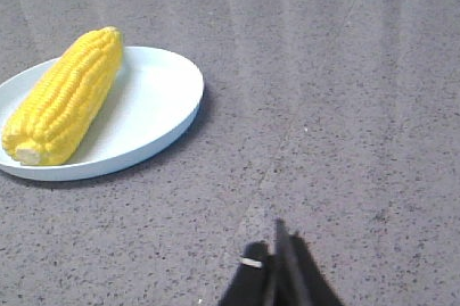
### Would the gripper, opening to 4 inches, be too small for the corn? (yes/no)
No

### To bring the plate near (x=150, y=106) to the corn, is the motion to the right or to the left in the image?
Left

